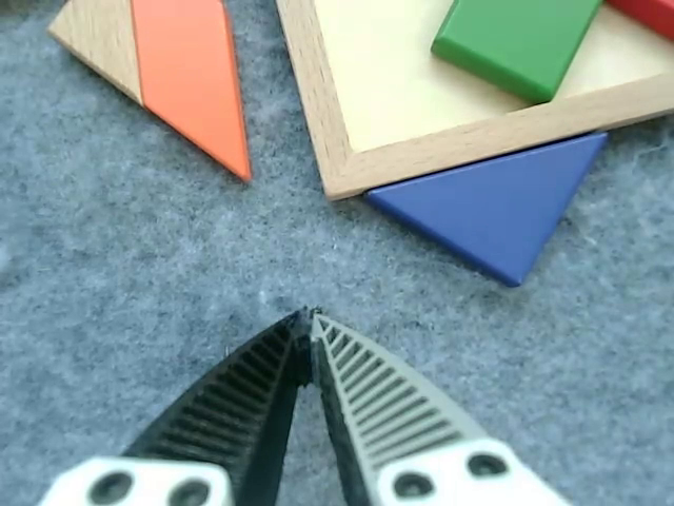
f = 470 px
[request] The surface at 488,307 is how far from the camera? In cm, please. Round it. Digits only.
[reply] 13
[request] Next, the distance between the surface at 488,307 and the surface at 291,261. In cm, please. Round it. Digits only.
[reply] 6
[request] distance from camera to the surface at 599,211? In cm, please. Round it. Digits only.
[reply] 13
